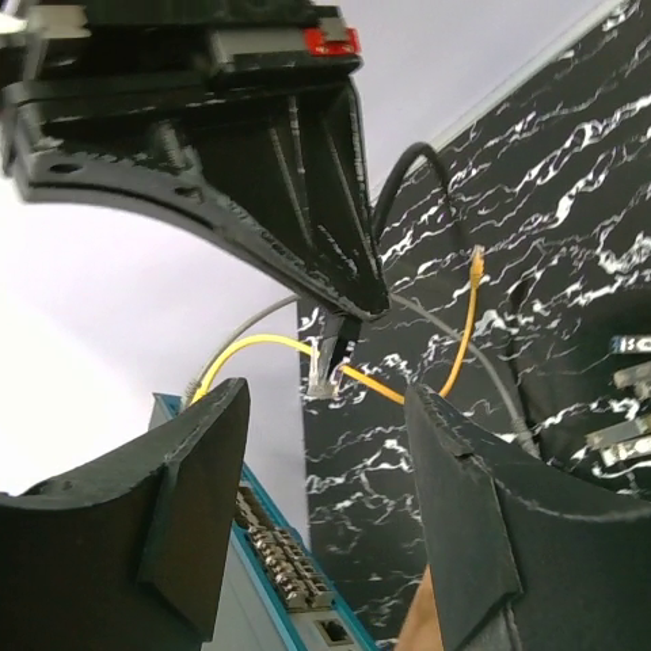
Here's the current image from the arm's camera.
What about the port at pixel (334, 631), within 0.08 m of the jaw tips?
no
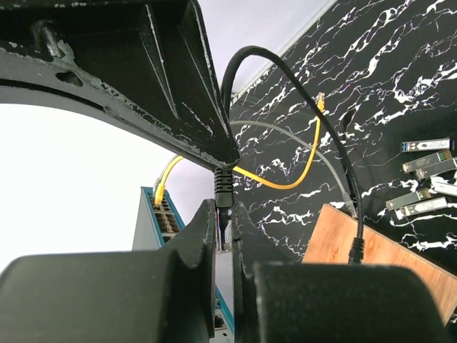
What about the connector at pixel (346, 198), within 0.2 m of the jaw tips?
no
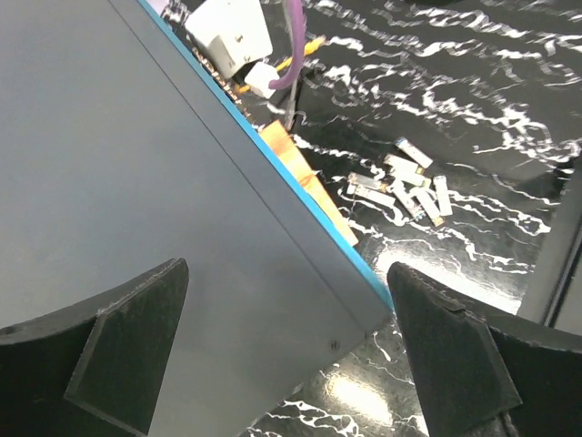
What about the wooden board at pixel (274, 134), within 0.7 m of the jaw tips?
yes
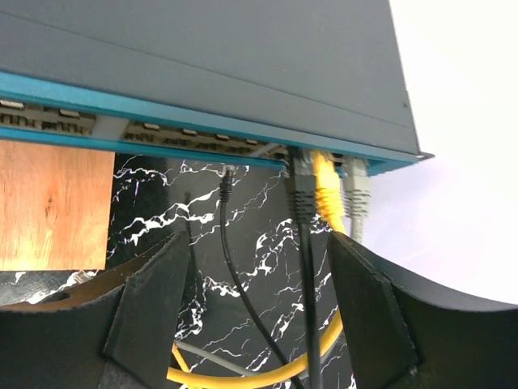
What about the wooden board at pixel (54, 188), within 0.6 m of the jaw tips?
yes
